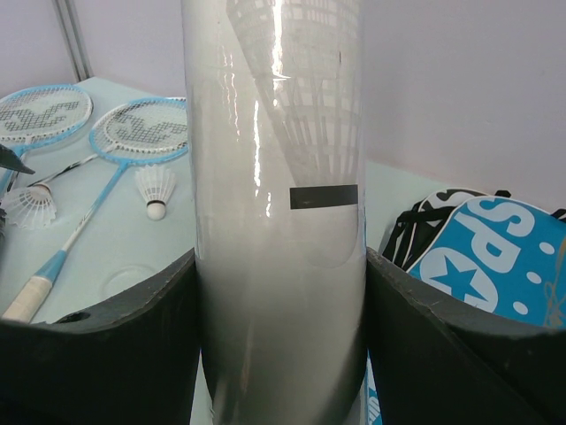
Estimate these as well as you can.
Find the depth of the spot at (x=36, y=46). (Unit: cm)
76.0 centimetres
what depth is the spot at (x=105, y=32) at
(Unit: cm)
77.5 centimetres
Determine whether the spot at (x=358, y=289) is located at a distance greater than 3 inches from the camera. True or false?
true
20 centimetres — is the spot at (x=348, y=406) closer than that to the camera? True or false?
true
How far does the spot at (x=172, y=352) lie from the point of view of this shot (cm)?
9.8 centimetres
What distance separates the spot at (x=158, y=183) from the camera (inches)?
21.6 inches
